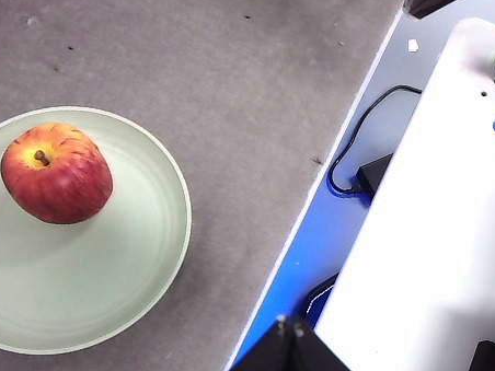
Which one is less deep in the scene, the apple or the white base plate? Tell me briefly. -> The apple, it seems.
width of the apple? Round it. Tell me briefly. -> About 6cm across.
